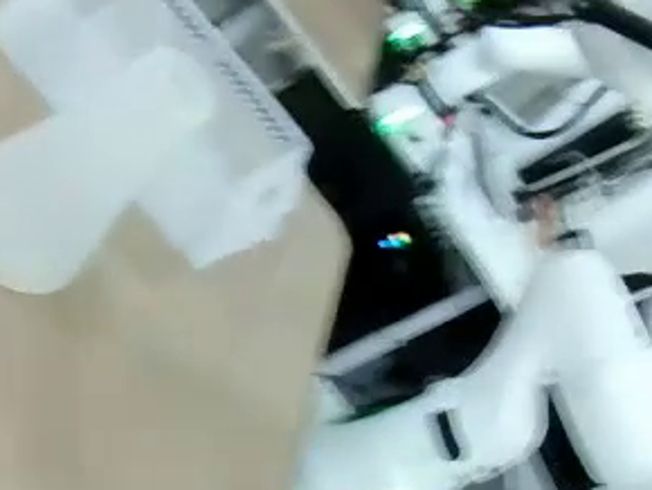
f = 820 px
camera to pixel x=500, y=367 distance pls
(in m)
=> 0.849m from the camera.
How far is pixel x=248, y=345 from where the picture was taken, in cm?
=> It's roughly 68.1cm from the lens.
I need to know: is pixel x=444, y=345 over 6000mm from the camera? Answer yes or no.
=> no
